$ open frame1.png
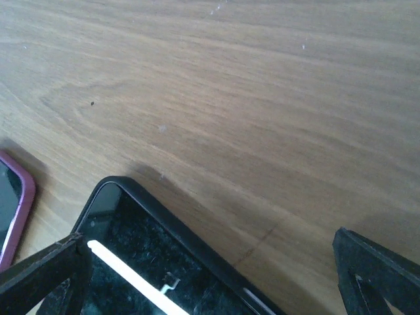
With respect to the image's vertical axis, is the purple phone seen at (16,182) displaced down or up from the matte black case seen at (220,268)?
up
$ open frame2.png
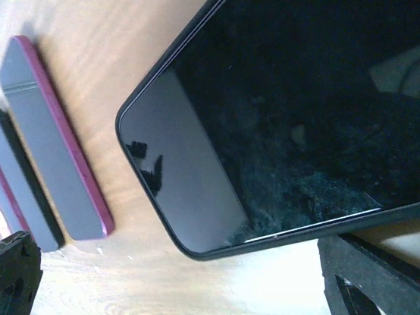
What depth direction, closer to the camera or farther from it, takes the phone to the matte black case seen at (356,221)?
closer
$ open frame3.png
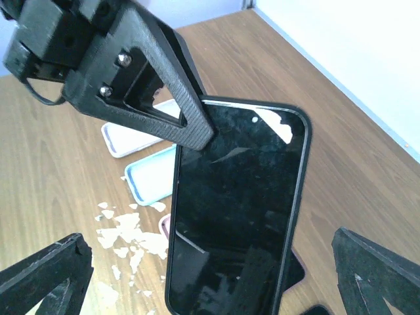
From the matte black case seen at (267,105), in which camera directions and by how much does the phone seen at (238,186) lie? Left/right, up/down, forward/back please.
left 0.5 in, then down 1.7 in, then forward 0.4 in
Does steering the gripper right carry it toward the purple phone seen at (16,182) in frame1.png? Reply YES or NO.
NO
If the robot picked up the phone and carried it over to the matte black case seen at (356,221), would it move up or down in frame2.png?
down
